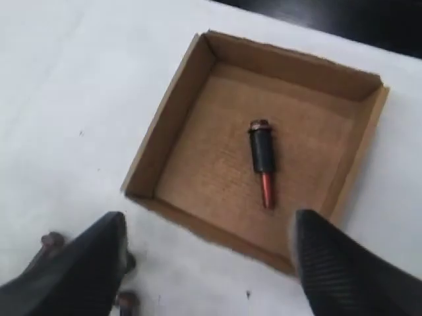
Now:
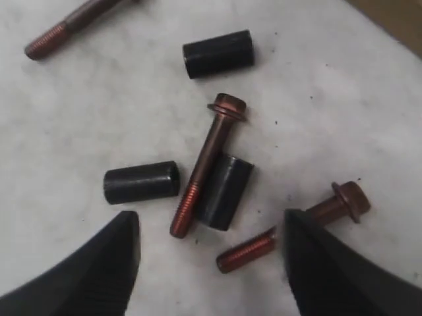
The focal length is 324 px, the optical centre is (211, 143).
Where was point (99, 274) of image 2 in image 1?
on the gripper
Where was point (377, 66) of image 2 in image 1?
[205, 250]
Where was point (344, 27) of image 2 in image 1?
[182, 230]
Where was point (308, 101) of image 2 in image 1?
[174, 283]
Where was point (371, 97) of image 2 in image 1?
[207, 270]
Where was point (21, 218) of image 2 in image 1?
out of view
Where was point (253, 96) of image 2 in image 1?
[143, 288]
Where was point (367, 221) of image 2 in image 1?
out of view
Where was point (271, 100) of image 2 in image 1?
[154, 288]
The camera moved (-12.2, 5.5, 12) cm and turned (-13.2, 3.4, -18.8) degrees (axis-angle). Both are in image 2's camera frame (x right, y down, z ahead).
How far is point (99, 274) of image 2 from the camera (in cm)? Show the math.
In image 1: it moves with the camera, so can't triangulate
Depth by eye ≈ 8.1 cm
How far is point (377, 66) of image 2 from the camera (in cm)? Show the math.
In image 1: (205, 250)
Lens distortion: small
Corrected for the turn = (205, 250) rotated by (13.2, -3.4, 18.8) degrees = (166, 163)
Parallax in x = 166 − 377 = -211 px
Pixels from centre = 166 − 211 = -45 px
Depth = (focal length × move right − pixels from centre × move ahead) / parallax = (324 × (-12.2) − (-45) × 12) / (-211) = (-3952.8 − (-540)) / (-211) = -3412.8 / (-211) = 16.2 cm
